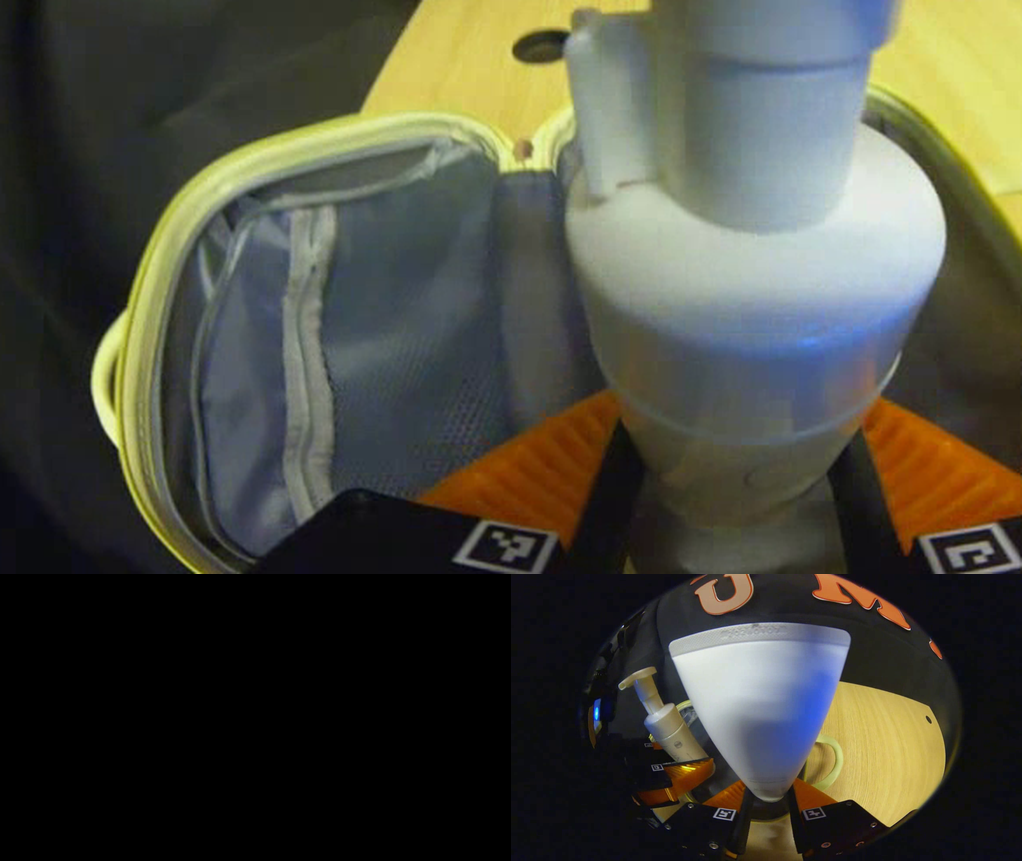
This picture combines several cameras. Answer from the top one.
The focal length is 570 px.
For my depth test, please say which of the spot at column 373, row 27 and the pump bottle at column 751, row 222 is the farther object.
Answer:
the spot at column 373, row 27
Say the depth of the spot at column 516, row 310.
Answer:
Roughly 22.9 centimetres.
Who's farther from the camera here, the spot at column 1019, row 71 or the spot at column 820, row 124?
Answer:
The more distant is the spot at column 1019, row 71.
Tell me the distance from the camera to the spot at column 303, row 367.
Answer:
28.6 centimetres, roughly.
